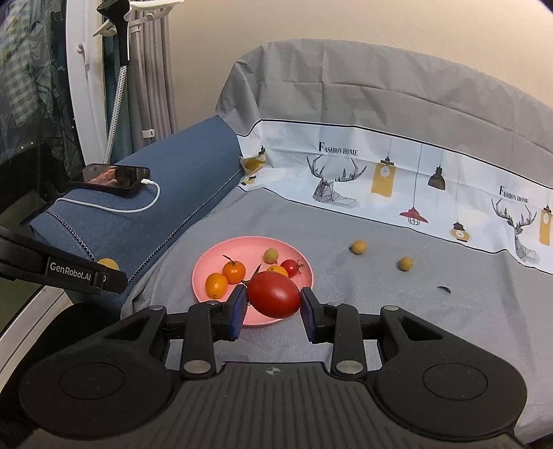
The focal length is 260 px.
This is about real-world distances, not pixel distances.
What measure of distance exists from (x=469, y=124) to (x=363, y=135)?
0.347m

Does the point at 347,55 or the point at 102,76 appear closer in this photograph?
the point at 347,55

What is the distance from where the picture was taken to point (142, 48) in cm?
69.0

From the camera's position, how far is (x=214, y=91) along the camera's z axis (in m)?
0.940

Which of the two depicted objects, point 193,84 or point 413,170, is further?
point 193,84

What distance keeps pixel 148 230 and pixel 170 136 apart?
1.000ft

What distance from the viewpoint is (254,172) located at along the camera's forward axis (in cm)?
75.7

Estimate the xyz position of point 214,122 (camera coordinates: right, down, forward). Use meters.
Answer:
(-0.179, -0.324, 0.704)

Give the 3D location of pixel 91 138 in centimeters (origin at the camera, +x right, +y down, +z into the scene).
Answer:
(-82.1, -41.5, 88.8)

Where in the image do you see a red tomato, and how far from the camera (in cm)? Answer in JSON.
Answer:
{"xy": [273, 295], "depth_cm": 12.9}

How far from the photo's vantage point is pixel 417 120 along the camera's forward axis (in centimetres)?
59.8

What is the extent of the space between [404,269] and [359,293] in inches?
4.64

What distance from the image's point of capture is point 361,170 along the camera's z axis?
0.696 meters

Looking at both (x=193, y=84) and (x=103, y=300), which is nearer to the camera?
(x=103, y=300)

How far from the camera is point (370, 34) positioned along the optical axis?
60.4cm

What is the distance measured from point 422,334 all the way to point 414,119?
718mm

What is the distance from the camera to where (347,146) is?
2.248 feet

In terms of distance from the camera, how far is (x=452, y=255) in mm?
486
